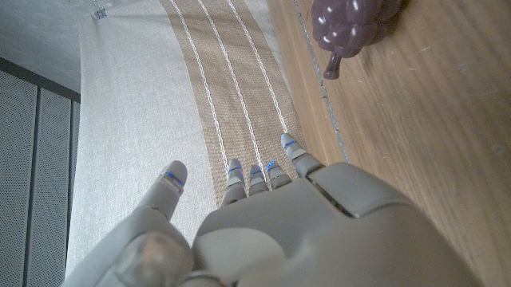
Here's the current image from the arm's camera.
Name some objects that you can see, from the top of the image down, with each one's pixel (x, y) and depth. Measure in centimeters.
- purple plastic grape bunch: [342, 28]; 13.3 cm
- beige striped cloth: [201, 84]; 65.5 cm

